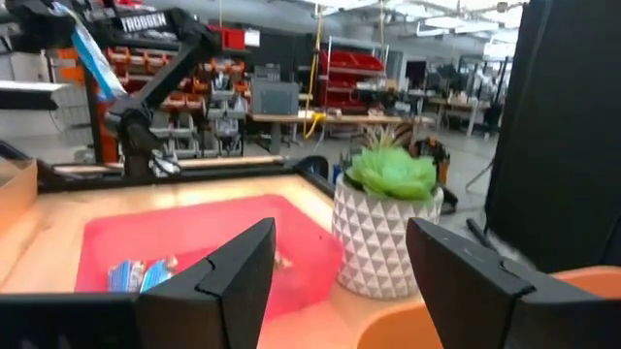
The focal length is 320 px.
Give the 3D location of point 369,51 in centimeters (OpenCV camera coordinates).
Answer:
(93.9, -206.4, 520.4)

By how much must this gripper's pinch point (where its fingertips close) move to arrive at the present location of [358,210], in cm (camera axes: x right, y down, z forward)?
(4.0, 2.1, 23.9)

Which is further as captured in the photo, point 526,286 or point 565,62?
point 565,62

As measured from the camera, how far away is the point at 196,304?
1.97 inches

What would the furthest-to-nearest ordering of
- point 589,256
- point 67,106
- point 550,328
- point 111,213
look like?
point 67,106 > point 589,256 > point 111,213 > point 550,328

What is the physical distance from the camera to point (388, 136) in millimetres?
401

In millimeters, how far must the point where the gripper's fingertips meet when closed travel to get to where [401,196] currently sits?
235

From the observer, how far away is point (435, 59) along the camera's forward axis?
5.240 m

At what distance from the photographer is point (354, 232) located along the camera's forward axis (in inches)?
14.02

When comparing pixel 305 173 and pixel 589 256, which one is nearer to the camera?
pixel 305 173

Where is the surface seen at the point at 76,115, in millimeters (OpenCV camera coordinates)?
(-1718, -435, 2251)

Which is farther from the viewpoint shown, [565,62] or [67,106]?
[67,106]

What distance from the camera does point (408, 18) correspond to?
5.048 m

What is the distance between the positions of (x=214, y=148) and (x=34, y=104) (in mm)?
2028

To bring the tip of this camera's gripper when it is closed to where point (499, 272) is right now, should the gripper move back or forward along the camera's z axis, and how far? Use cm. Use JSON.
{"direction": "back", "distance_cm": 4.3}

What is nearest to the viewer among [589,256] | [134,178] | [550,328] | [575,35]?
[550,328]

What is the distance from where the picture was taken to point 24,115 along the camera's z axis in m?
3.080

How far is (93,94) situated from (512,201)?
120.55 inches

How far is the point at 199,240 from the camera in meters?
0.439

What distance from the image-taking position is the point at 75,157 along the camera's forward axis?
8.708 ft

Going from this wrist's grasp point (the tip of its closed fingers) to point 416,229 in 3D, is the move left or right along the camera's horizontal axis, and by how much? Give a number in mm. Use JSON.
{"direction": "right", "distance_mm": 22}

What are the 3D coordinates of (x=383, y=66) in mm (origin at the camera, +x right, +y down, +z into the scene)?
(1146, -1768, 5052)

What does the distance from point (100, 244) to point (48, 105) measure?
3.523m

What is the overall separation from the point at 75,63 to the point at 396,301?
2.660 m

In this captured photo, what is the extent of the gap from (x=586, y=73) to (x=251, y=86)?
2036 millimetres

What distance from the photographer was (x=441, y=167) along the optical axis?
9.738ft

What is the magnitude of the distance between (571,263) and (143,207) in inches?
84.42
